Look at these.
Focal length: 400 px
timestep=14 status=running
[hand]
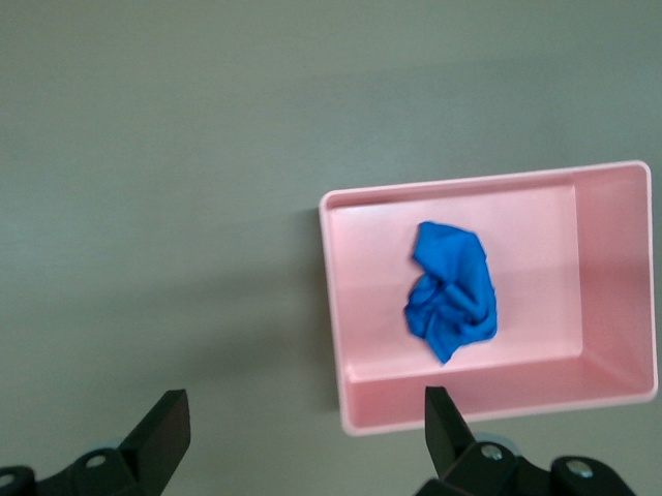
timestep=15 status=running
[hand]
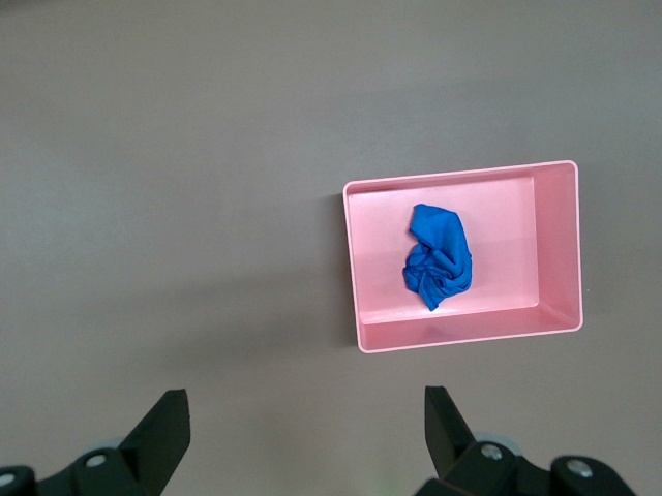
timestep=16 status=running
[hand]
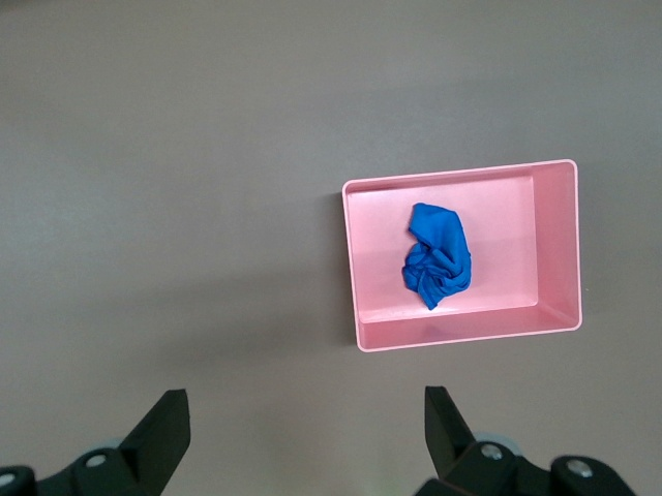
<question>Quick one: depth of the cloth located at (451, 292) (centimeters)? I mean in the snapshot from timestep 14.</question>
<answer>Roughly 43.9 cm.</answer>
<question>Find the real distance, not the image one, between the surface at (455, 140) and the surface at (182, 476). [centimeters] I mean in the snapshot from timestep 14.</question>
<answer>Roughly 52.6 cm.</answer>
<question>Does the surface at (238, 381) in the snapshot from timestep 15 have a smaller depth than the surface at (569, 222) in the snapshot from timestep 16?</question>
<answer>Nope.</answer>
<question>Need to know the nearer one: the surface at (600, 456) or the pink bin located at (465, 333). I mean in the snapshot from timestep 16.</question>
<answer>The pink bin located at (465, 333).</answer>
